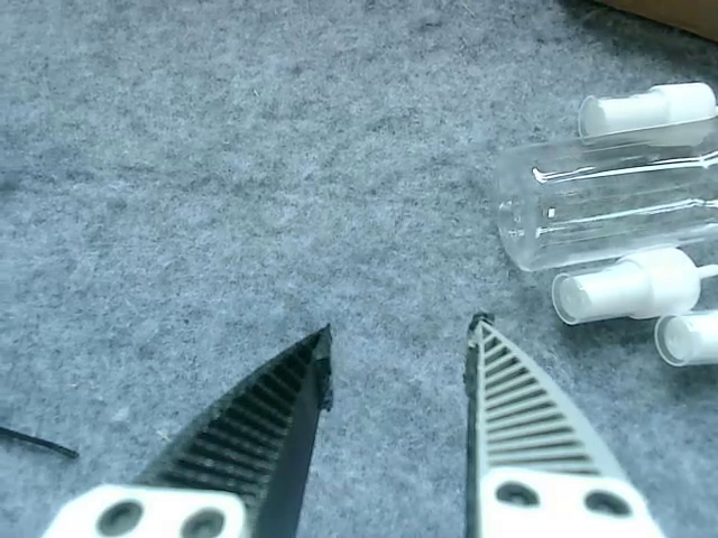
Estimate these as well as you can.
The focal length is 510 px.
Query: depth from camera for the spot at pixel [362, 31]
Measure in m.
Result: 0.214m
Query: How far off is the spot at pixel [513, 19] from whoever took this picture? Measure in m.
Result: 0.215m
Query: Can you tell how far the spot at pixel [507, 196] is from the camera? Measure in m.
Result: 0.193m
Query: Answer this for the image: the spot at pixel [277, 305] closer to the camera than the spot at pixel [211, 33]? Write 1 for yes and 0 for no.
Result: 1
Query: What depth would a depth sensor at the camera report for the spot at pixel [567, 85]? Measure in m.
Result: 0.206m
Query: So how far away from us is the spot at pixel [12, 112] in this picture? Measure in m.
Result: 0.205m
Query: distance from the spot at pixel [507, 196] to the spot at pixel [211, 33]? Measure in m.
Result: 0.140m
